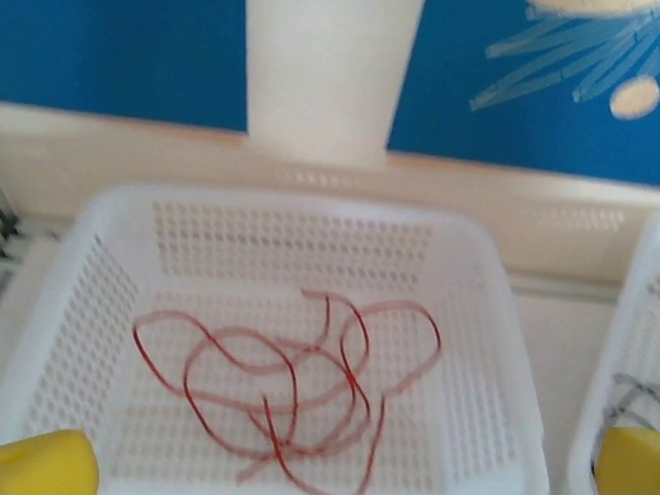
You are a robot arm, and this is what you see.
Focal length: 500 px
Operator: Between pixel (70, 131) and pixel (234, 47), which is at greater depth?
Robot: Pixel (70, 131)
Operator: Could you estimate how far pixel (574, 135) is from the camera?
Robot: Approximately 433 millimeters
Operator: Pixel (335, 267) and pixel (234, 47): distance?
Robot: Approximately 211 millimeters
